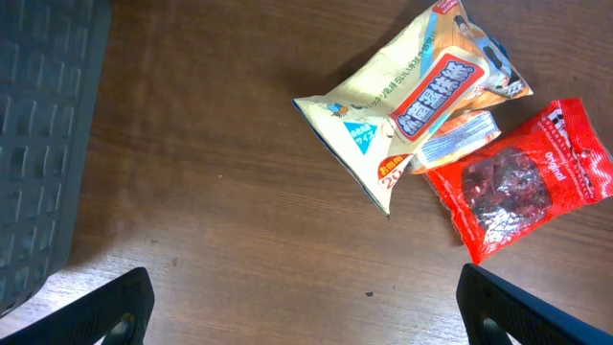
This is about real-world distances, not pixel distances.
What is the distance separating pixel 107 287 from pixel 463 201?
299 millimetres

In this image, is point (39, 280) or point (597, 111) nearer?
point (39, 280)

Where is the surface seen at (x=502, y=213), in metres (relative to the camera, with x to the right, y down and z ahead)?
(0.185, 0.037, 0.293)

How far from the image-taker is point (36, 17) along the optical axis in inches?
8.84

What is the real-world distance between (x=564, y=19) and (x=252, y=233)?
1.297ft

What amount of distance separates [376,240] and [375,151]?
115mm

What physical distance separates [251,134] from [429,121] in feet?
0.581

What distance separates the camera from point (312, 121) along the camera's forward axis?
10.74 inches

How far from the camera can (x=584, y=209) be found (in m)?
0.328

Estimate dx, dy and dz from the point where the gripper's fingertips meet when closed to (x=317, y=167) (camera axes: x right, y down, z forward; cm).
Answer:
(1.2, -4.1, 23.7)

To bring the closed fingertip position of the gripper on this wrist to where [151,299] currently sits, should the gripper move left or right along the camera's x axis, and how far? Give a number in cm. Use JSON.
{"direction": "left", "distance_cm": 4.7}

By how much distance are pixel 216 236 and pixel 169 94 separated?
16.1cm

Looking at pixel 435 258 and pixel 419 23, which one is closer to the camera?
pixel 419 23

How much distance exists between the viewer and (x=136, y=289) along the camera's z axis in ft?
0.284

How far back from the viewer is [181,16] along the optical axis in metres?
0.326

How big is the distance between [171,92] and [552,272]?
453 mm

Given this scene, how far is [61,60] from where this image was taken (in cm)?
25.7

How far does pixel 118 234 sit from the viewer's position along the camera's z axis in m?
0.341

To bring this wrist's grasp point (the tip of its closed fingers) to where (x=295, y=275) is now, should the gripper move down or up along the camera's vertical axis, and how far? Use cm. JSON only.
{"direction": "down", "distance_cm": 7.7}

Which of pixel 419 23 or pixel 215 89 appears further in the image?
pixel 215 89

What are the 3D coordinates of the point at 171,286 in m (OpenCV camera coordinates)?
(-0.150, 0.125, 0.343)

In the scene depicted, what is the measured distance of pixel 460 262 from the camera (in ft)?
1.099

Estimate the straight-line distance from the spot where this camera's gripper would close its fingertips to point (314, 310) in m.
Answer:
0.273

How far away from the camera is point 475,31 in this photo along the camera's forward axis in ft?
0.936

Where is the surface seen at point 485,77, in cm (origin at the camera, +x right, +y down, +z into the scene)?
(15.1, -8.2, 26.2)
